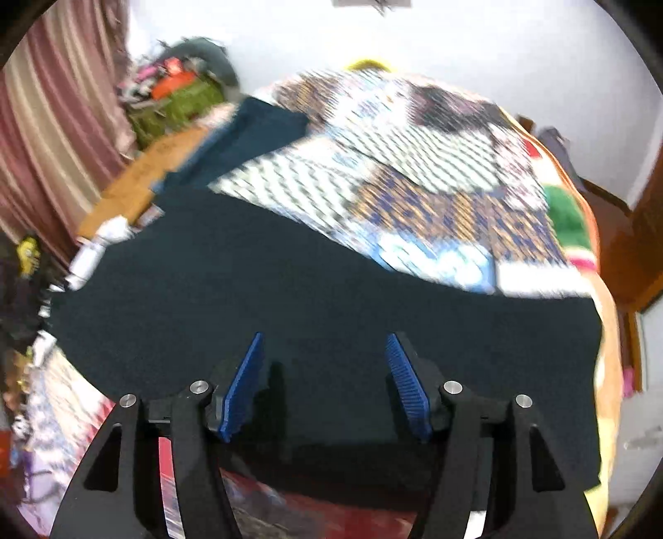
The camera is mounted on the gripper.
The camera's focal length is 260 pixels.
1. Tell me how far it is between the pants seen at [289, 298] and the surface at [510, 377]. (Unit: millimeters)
174 millimeters
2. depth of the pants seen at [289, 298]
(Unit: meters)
0.19 meters
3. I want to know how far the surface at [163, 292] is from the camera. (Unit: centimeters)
19 centimeters
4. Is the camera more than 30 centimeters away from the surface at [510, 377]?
No
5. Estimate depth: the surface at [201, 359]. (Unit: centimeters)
15 centimeters
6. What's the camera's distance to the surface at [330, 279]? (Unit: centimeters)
20 centimeters
